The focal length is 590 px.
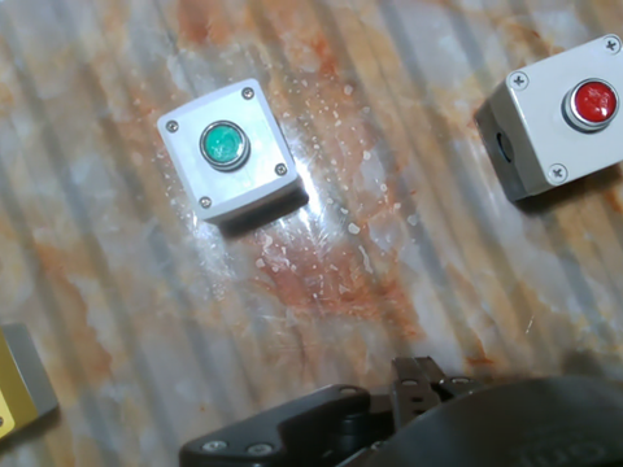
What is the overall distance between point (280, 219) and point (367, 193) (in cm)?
6.8

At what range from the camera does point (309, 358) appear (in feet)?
1.41

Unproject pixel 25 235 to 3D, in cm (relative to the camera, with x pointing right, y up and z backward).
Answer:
(-21.5, -0.1, -44.4)

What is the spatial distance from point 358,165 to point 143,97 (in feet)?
0.56

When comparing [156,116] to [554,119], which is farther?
[156,116]

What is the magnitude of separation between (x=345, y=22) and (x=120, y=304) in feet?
0.89

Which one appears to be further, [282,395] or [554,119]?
[282,395]

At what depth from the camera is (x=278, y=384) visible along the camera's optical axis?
43.0 cm

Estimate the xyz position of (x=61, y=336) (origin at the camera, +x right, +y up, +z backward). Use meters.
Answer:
(-0.185, -0.076, -0.438)

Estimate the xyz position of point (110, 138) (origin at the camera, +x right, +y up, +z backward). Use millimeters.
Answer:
(-152, 72, -447)

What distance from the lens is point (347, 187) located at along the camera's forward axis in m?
0.44

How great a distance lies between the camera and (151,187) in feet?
1.45

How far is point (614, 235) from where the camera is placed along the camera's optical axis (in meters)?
0.43

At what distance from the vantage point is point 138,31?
452 mm

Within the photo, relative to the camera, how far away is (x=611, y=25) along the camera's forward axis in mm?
439

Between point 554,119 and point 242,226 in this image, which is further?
point 242,226

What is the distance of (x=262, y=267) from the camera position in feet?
1.43

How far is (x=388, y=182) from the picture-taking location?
17.23 inches

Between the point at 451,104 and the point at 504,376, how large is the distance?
0.670 ft

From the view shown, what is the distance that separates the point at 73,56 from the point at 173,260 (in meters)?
0.17

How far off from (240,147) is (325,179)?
0.323 feet
